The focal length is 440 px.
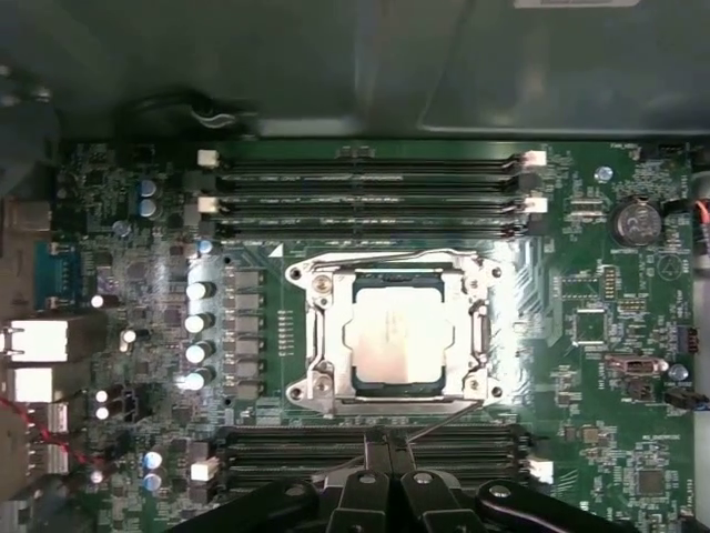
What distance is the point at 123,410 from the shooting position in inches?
7.51

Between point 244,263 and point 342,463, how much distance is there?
0.337 ft

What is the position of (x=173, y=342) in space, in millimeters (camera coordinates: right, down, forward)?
(-85, 33, 204)

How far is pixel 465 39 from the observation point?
0.413ft

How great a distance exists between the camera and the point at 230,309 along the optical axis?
203 mm

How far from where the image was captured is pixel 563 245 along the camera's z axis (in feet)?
0.681

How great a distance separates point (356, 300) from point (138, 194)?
0.114 meters

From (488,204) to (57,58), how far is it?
17.3cm

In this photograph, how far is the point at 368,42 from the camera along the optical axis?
0.131m

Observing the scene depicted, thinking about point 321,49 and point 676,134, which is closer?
point 321,49

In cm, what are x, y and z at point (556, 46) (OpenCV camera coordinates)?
(5.9, -6.7, 12.8)

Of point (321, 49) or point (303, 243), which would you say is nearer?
point (321, 49)

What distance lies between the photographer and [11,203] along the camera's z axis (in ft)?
0.584

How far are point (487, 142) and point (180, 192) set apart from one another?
0.480 feet

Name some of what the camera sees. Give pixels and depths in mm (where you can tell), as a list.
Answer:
- thin wire locking lever (454,418)
- cpu cover (479,340): 201 mm

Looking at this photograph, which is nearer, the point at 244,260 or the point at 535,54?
the point at 535,54

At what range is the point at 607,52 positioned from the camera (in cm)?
13.2

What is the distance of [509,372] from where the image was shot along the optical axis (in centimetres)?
20.6
